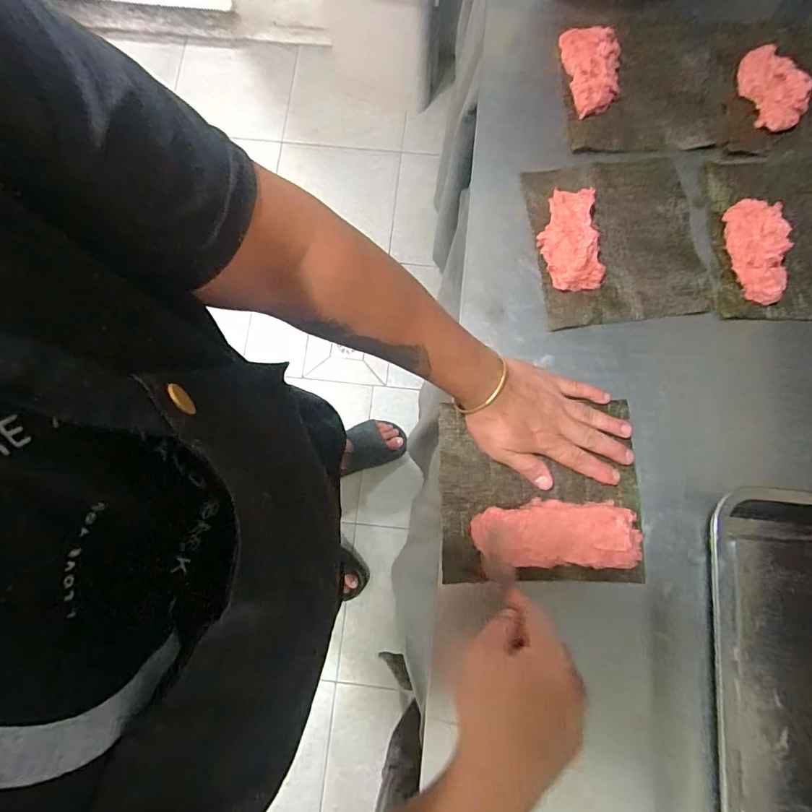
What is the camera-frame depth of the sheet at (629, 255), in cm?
53.1
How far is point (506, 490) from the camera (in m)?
0.466
